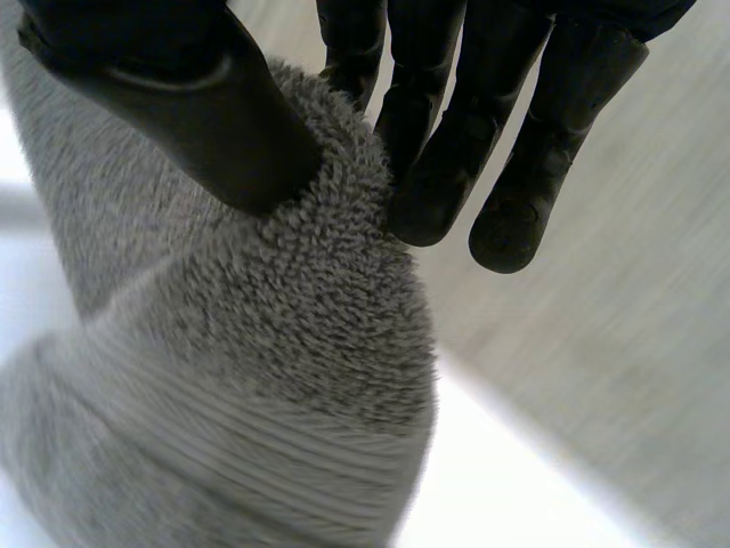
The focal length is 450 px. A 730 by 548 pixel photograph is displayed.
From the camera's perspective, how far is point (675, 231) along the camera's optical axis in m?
0.55

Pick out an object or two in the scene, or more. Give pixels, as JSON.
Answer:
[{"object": "towel", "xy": [275, 344]}]

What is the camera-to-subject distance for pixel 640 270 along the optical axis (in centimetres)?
57.6

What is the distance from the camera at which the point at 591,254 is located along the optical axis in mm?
604

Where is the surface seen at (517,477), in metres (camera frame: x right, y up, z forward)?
(0.190, -0.253, 0.544)

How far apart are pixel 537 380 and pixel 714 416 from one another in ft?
0.68

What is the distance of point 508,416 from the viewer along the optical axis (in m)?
0.66

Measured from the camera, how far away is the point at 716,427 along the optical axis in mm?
548

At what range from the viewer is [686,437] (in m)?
0.56

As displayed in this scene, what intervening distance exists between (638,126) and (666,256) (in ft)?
0.55

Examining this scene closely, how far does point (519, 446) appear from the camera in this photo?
0.60m

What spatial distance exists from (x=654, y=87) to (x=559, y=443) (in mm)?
491

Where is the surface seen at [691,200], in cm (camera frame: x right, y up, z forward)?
(40.4, 8.5, 54.3)

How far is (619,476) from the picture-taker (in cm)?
60.7

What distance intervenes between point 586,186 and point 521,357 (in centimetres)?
25.8
